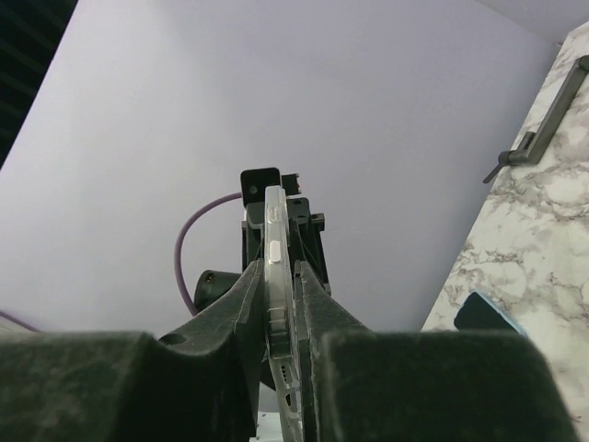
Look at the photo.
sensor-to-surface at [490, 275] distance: 0.605 meters
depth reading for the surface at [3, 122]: 2.187 meters
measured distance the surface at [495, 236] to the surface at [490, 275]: 0.081 meters
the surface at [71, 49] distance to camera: 0.717 meters
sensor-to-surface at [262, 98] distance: 0.736 meters
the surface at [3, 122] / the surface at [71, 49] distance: 2.015 meters
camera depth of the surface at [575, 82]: 0.603 meters
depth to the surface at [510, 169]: 0.692 meters
